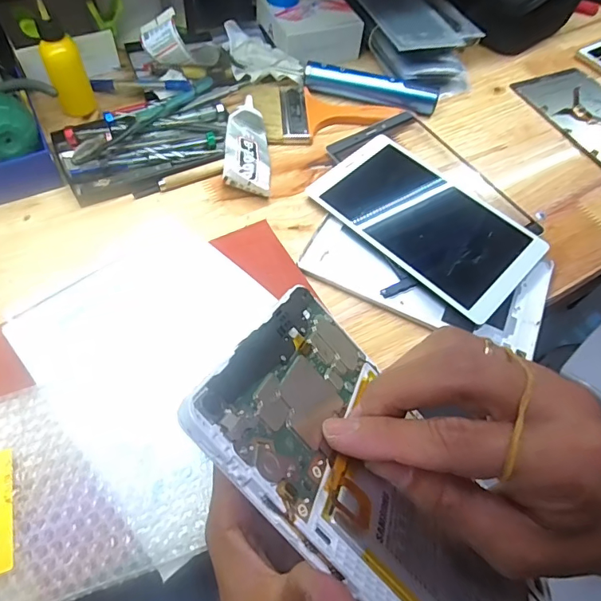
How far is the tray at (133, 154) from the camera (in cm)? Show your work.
Edge pixels: (58, 165), (227, 117)
Real span ≈ 17.5 cm
Apparent span = √((227 - 58)² + (165 - 117)²) = 176 px
Focal length ≈ 460 px
Distance = focal length × real span / apparent span = 460 × 17.5 / 176 = 45.7 cm
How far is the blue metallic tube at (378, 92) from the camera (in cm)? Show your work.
Edge pixels: (304, 74), (437, 102)
Real span ≈ 15.9 cm
Apparent span = √((437 - 304)² + (102 - 74)²) = 136 px
Distance = focal length × real span / apparent span = 460 × 15.9 / 136 = 53.8 cm
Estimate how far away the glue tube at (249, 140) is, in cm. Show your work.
Edge pixels: (251, 96), (244, 191)
Real span ≈ 9.8 cm
Apparent span = √((251 - 244)² + (191 - 96)²) = 95 px
Distance = focal length × real span / apparent span = 460 × 9.8 / 95 = 47.5 cm
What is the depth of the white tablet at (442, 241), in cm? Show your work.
Edge pixels: (343, 160), (517, 287)
Real span ≈ 20.8 cm
Apparent span = √((517 - 343)² + (287 - 160)²) = 215 px
Distance = focal length × real span / apparent span = 460 × 20.8 / 215 = 44.5 cm
